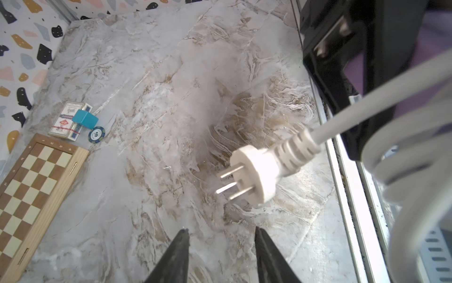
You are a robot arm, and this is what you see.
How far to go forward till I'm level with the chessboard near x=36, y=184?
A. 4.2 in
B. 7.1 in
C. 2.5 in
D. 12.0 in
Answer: B
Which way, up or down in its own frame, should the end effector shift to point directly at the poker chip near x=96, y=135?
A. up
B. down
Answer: B
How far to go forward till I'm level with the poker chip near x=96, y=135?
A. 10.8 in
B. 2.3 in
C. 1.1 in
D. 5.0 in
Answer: A
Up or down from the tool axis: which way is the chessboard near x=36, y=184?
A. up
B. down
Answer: B
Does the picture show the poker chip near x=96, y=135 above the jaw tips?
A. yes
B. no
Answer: A
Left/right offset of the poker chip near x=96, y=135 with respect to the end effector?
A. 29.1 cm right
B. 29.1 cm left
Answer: B
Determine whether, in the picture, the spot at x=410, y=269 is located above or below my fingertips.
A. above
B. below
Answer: B
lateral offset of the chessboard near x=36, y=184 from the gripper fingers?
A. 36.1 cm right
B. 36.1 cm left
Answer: B
